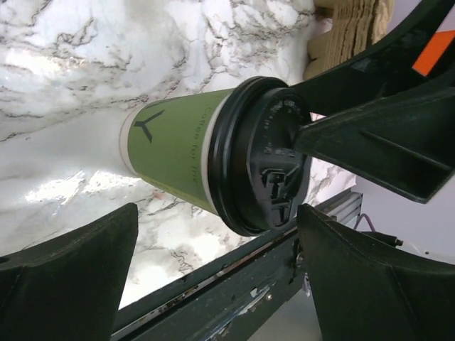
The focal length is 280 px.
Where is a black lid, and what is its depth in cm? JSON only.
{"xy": [258, 173], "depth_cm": 12.9}
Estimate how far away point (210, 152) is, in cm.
12.7
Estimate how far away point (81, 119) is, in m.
0.181
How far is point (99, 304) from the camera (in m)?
0.103
